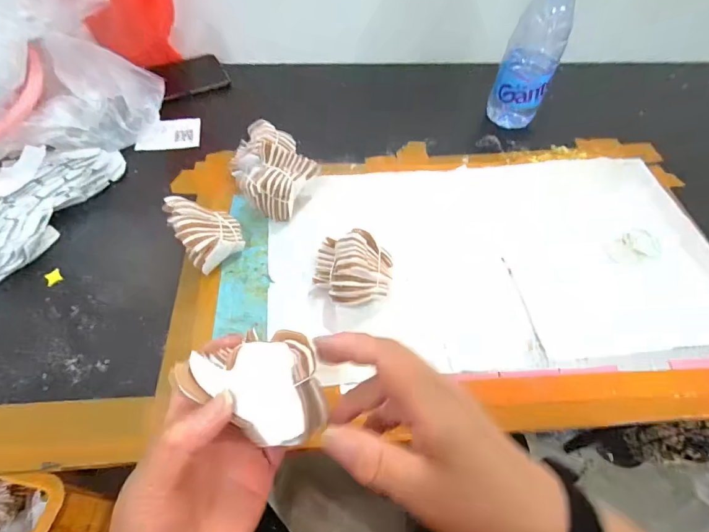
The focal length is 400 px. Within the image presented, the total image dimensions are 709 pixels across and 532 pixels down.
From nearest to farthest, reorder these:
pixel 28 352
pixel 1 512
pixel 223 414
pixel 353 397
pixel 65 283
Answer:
pixel 223 414 < pixel 353 397 < pixel 28 352 < pixel 65 283 < pixel 1 512

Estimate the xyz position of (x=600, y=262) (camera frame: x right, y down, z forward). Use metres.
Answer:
(0.282, -0.003, 0.464)

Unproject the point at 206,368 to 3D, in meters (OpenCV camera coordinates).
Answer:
(-0.079, 0.055, 0.215)

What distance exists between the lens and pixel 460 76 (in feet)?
1.985

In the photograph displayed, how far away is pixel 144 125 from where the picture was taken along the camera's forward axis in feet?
1.761

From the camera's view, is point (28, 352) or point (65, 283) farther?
point (65, 283)

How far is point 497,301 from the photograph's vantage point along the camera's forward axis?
1.371 feet

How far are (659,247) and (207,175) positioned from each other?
1.794 feet

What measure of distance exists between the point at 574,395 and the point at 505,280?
0.131 metres

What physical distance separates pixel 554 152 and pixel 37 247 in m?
0.643

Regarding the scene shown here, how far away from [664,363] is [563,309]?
10.0 centimetres

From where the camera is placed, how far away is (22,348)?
0.374 metres

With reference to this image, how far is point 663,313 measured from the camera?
430mm

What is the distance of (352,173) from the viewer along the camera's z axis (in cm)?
52.8

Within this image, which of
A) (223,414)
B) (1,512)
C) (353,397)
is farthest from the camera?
(1,512)

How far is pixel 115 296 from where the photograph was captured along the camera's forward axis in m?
0.409

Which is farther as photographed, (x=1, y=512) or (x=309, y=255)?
(x=1, y=512)

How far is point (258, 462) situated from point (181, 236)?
0.215 m

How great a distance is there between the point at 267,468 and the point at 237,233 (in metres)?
0.241

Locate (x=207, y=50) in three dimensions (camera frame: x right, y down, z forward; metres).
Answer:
(-0.233, -0.340, 0.638)

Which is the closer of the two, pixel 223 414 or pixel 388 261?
pixel 223 414

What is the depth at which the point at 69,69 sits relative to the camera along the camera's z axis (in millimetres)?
463

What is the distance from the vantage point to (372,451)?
208 mm
